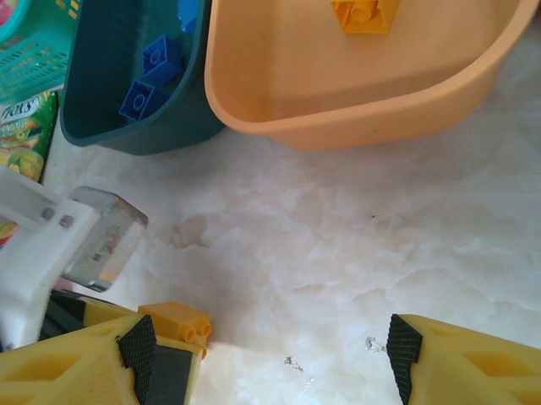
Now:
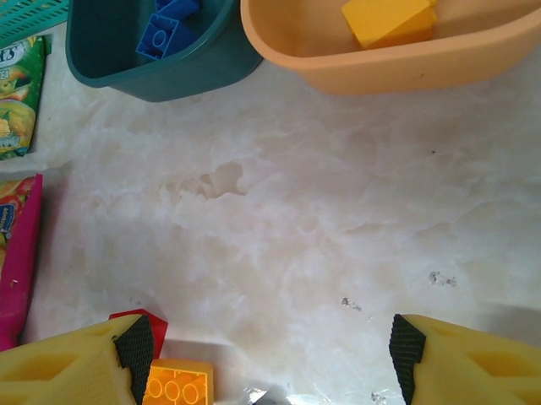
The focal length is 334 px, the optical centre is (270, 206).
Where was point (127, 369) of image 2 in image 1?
on the gripper
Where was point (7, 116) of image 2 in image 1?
[18, 162]
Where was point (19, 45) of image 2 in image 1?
[35, 99]
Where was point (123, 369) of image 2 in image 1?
on the gripper
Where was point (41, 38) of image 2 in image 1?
[54, 93]
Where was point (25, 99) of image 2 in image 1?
[36, 147]
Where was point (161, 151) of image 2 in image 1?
[142, 200]
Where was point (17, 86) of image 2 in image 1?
[30, 135]
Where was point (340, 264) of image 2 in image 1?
[286, 322]
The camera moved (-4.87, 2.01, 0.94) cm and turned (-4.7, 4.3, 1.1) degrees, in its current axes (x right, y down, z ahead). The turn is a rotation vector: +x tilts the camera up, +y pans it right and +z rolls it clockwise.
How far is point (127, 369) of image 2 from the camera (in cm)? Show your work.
Match in image 1: it moves with the camera, so can't triangulate
Depth ≈ 7.8 cm
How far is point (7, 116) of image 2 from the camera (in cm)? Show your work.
Match in image 1: (18, 162)
Lens distortion: small
Without the rotation = (18, 162) rotated by (4.7, -4.3, -1.1) degrees = (-29, 136)
Disparity in x = -29 - 7 = -36 px
Pixels from centre = -29 - 270 = -299 px
Depth = (focal length × move right - pixels from centre × move ahead) / disparity = (334 × (-4.87) - (-299) × 0.94) / (-36) = (-1626.58 - (-281.06)) / (-36) = -1345.52 / (-36) = 37.4 cm
